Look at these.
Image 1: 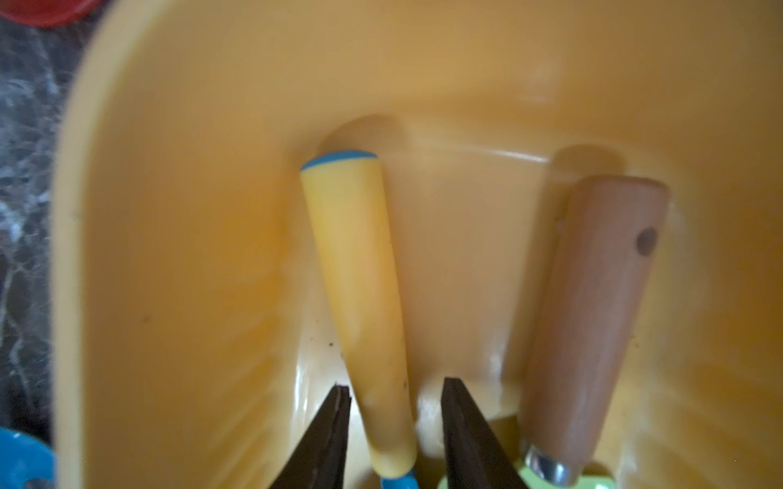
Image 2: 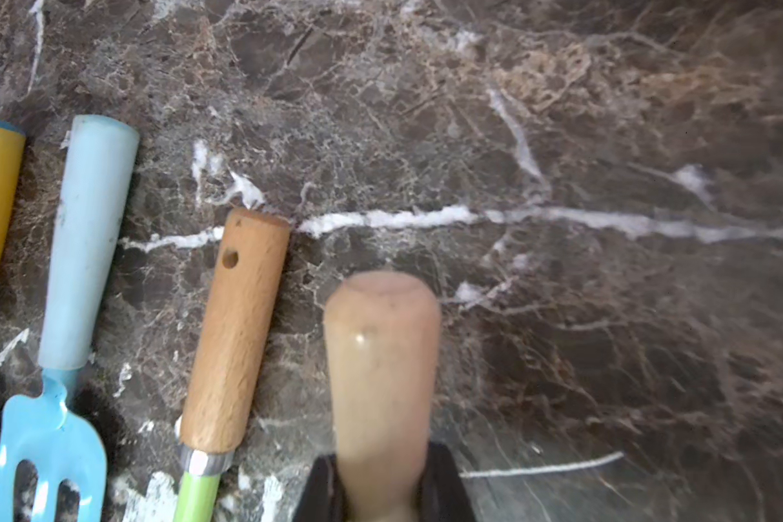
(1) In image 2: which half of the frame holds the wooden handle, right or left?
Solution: left
